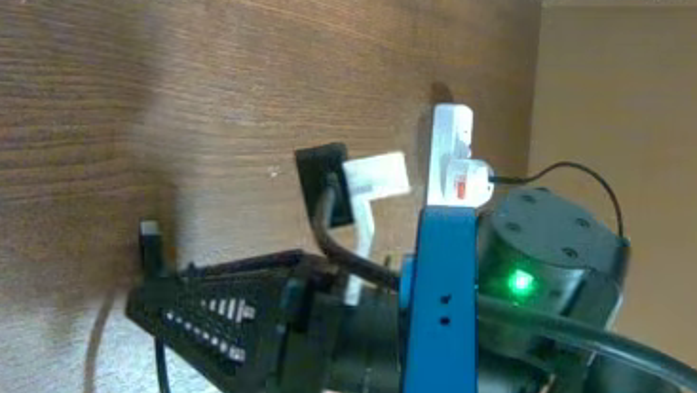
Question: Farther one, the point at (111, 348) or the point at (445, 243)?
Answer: The point at (111, 348)

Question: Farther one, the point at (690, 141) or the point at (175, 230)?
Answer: The point at (690, 141)

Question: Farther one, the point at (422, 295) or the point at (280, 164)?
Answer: The point at (280, 164)

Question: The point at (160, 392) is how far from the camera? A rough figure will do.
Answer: About 362mm

